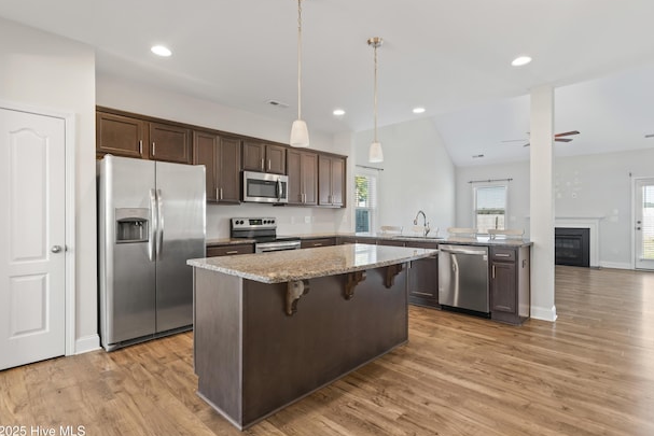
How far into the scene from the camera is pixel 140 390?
2391 millimetres

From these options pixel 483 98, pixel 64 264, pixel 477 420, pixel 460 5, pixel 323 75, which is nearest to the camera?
pixel 477 420

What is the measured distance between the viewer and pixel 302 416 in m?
2.07

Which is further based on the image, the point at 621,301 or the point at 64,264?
the point at 621,301

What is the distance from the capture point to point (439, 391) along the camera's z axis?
7.71 ft

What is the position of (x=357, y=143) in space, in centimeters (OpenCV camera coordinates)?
(59, -145, 671)

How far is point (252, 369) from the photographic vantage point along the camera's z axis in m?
1.99

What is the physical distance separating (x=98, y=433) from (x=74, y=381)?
2.76 ft

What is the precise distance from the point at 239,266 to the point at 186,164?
2.63 metres

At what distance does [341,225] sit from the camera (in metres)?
6.30

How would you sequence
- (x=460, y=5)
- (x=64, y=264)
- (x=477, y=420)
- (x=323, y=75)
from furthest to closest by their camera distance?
(x=323, y=75)
(x=64, y=264)
(x=460, y=5)
(x=477, y=420)

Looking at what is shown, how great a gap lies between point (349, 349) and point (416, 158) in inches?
241

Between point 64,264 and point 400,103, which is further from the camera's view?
point 400,103

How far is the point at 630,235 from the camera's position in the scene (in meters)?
7.37

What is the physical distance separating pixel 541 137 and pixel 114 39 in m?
4.45

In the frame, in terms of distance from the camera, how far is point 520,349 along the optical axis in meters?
3.08

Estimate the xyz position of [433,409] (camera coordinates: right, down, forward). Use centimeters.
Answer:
(67, 120, 213)

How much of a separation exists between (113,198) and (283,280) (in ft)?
7.49

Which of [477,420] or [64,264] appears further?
[64,264]

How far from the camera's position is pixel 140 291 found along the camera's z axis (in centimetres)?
328

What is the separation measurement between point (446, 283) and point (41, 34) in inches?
186

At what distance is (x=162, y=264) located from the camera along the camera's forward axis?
3.42 m

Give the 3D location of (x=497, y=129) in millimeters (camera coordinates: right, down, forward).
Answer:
(3859, -1999, 7751)
